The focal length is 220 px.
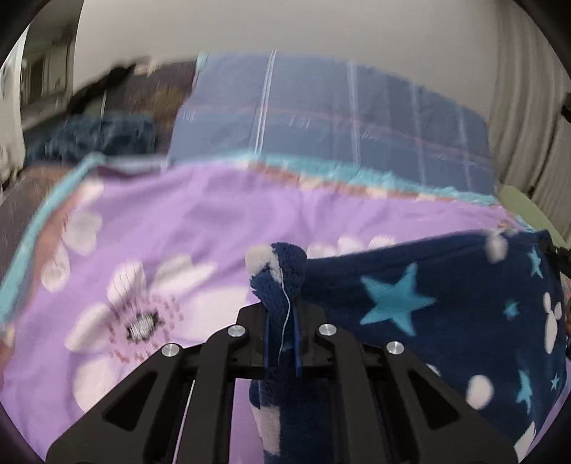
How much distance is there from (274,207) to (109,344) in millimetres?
363

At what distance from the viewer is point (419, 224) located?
17.65 inches

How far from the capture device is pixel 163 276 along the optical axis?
26.3 centimetres

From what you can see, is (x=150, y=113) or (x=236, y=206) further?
(x=150, y=113)

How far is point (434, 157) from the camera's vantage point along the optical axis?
72.3 centimetres

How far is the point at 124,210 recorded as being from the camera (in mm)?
309

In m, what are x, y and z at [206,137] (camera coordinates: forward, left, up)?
(0.572, 0.225, 0.281)

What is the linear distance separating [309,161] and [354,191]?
161 millimetres

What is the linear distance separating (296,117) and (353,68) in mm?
365

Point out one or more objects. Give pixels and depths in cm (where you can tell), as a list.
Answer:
- navy fleece garment (446, 314)
- purple floral bedspread (171, 221): 32.8 cm

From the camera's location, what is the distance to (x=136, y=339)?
18.0 cm

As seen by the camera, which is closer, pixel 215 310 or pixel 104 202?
pixel 215 310

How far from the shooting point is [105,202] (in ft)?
0.96

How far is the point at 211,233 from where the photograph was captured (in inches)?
13.27

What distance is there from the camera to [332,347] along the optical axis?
65 millimetres

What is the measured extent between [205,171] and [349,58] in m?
0.82

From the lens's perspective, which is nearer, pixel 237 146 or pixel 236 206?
pixel 236 206

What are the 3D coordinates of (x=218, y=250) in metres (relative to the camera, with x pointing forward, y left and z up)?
(0.320, 0.096, -0.024)
